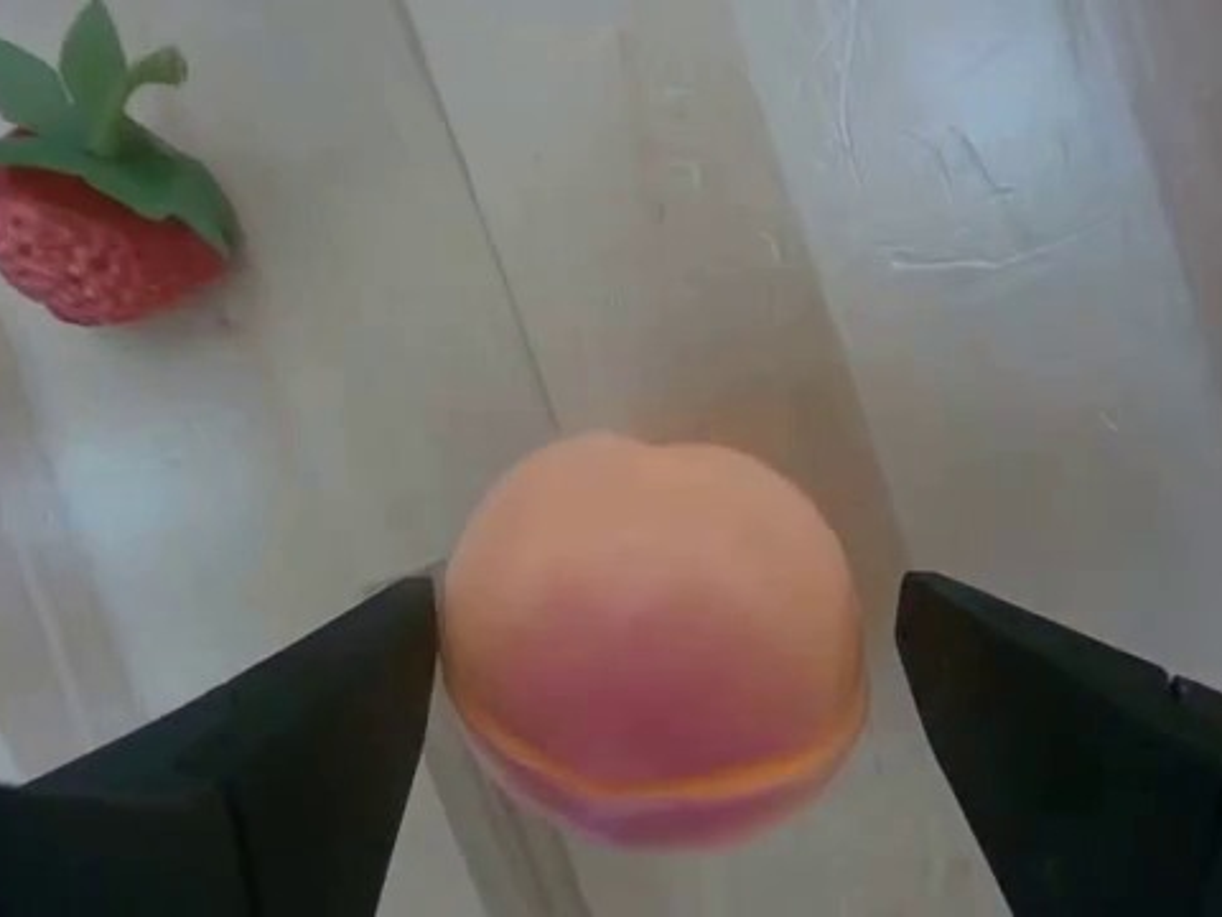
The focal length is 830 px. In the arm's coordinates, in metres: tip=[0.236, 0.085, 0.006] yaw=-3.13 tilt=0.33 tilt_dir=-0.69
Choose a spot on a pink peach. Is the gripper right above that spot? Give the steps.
Pink peach: pixel (650, 635)
Spot straight below the gripper: (673, 604)
Error right in the image: about 0.001 m
Error up in the image: about 0.003 m
Image right, in the arm's axes = (cos(yaw), sin(yaw)) = (cos(-3.13), sin(-3.13)) = (-1.000, -0.012)
Image up, in the arm's axes = (-sin(yaw), cos(yaw)) = (0.012, -1.000)
Move = error right * image right + error up * image up = 0.001 * (-1.000, -0.012) + 0.003 * (0.012, -1.000) = (-0.001, -0.003) m
Target = tip + move = (0.236, 0.085) + (-0.001, -0.003) = (0.235, 0.082) m
Length of the move = sqrt((-0.001)^2 + (-0.003)^2) = 0.003 m
Lined up (within 0.02 m)? 0.003 < 0.02, so yes
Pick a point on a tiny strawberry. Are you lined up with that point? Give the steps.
Tiny strawberry: pixel (95, 217)
Spot straight below the gripper: (673, 604)
Error right in the image: about -0.079 m
Error up in the image: about 0.051 m
Image right, in the arm's axes = (cos(yaw), sin(yaw)) = (cos(-3.13), sin(-3.13)) = (-1.000, -0.012)
Image up, in the arm's axes = (-sin(yaw), cos(yaw)) = (0.012, -1.000)
Move = error right * image right + error up * image up = -0.079 * (-1.000, -0.012) + 0.051 * (0.012, -1.000) = (0.080, -0.050) m
Target = tip + move = (0.236, 0.085) + (0.080, -0.050) = (0.316, 0.035) m
Length of the move = sqrt(0.080^2 + (-0.050)^2) = 0.094 m
Lined up (within 0.02 m)? 0.094 >= 0.02, so no
